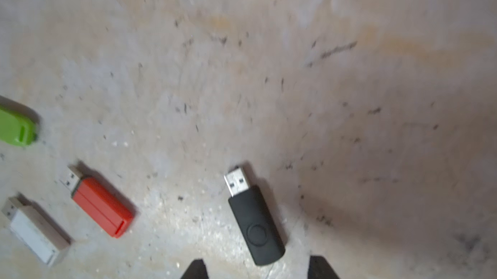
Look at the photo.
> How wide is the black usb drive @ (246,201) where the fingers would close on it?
1.8 cm
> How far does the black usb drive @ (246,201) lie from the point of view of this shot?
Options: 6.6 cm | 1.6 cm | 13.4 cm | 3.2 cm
13.4 cm
